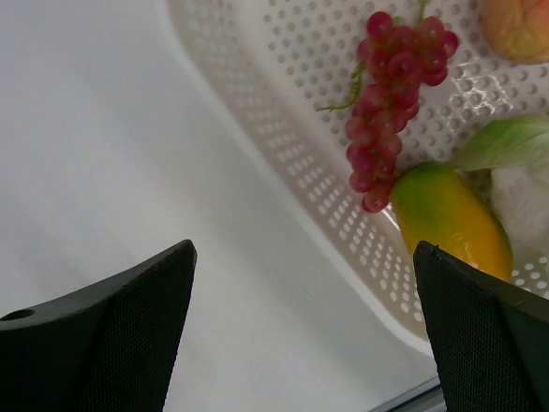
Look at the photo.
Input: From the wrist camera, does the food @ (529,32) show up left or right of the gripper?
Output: Right.
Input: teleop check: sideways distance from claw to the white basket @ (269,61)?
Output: Left: 0.030 m.
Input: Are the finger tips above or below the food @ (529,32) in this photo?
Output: Below.
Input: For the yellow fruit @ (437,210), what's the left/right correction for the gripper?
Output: Right: 0.090 m.
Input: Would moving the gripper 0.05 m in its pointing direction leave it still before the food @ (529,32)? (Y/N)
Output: Y.
